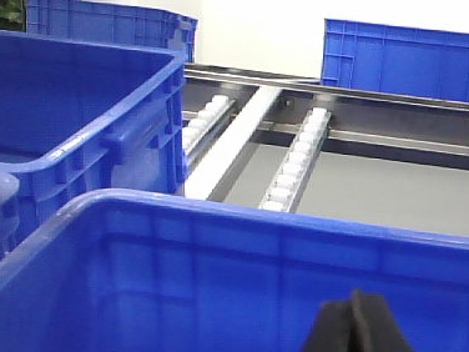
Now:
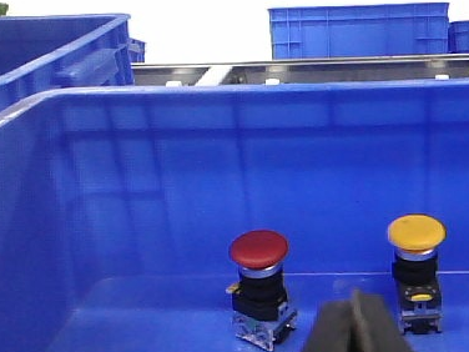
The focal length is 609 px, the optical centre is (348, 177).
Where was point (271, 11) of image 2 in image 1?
[327, 21]
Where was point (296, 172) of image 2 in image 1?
hidden
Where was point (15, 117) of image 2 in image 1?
[58, 235]
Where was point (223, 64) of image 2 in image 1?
[273, 83]
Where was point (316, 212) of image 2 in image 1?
hidden
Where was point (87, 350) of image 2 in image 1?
out of view
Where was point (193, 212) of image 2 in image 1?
[224, 324]
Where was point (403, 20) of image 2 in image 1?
[461, 50]
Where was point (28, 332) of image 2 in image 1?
out of view
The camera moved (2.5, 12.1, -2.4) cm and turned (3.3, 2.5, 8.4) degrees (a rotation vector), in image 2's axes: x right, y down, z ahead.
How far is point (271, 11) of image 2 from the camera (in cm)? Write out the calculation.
Match in image 1: (327, 21)
Lens distortion: small
With the camera's turn undone = (327, 21) rotated by (-3.3, -2.5, -8.4) degrees = (281, 64)
Parallax in y = 64 - 11 = 53 px
Pixels from centre = 64 - 177 = -113 px
Depth = (focal length × move down - pixels from centre × move ahead) / parallax = (609 × 12.1 - (-113) × (-2.4)) / 53 = (7368.9 - 271.2) / 53 = 7097.7 / 53 = 133.9 cm
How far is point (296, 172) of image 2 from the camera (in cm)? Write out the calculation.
Match in image 1: hidden, so can't triangulate
Depth by eye ≈ 44.7 cm
